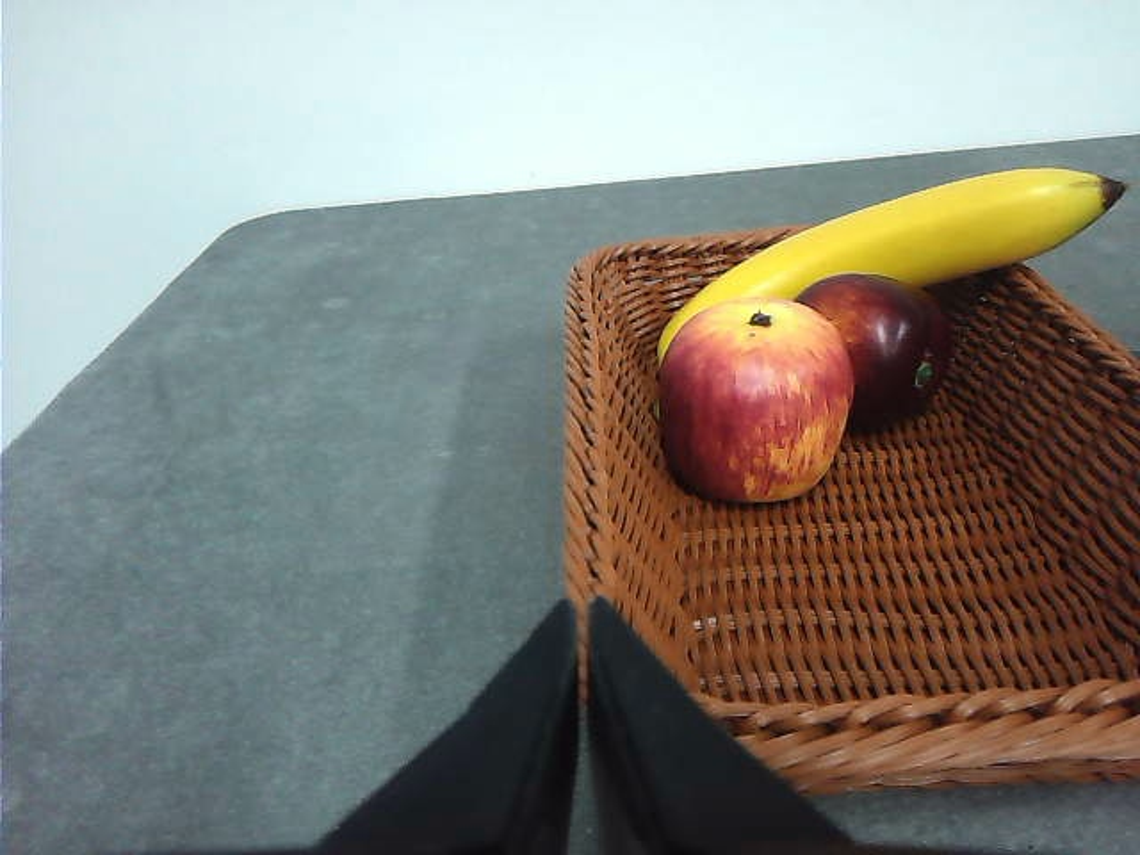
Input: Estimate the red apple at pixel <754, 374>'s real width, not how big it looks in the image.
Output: 6.7 centimetres
